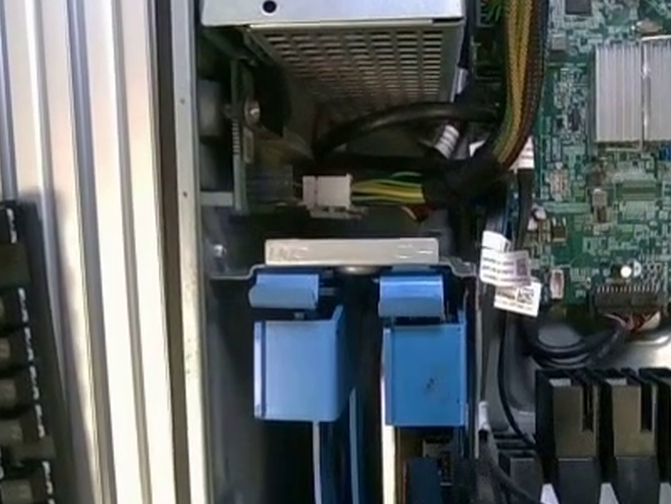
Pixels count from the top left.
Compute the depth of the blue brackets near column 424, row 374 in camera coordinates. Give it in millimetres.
Roughly 166 mm.

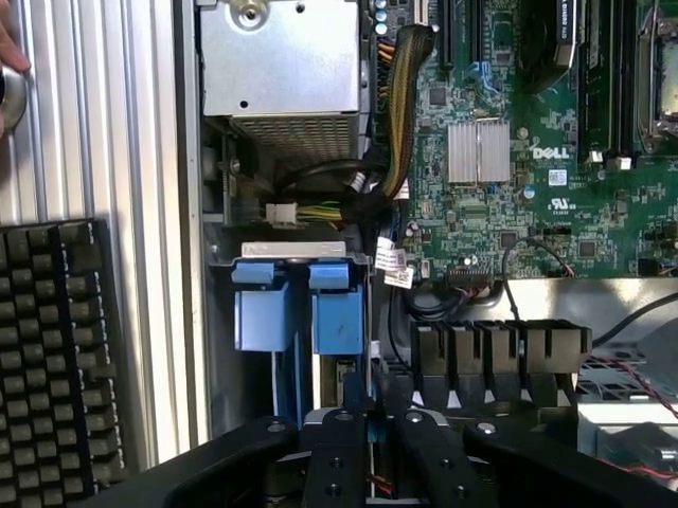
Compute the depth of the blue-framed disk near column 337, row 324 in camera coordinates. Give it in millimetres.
Roughly 178 mm.

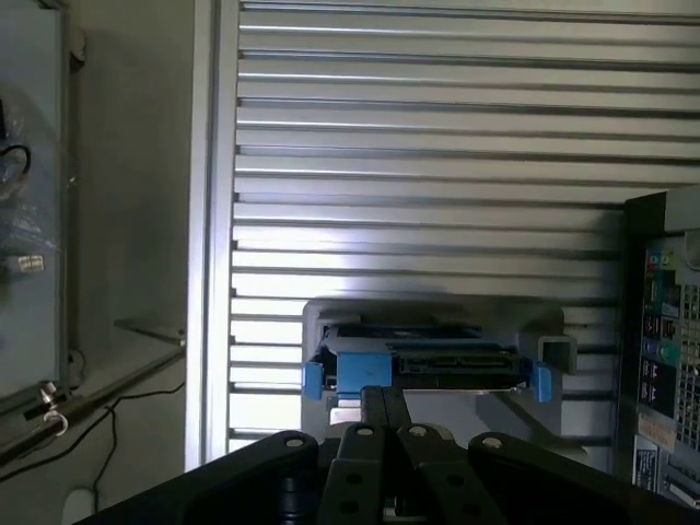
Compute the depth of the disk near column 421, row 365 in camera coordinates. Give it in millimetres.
Roughly 206 mm.

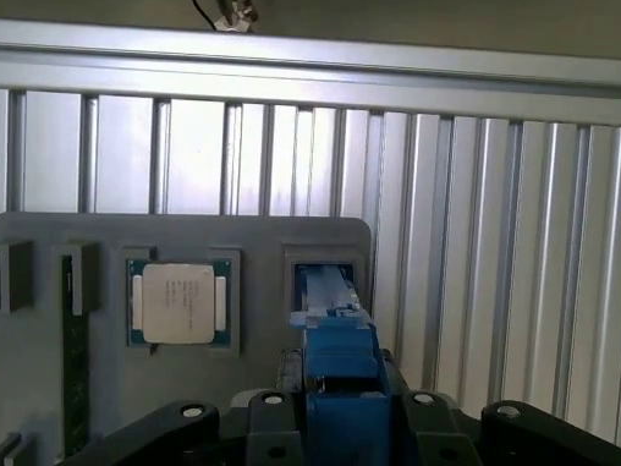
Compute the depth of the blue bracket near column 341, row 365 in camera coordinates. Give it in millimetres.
Roughly 123 mm.

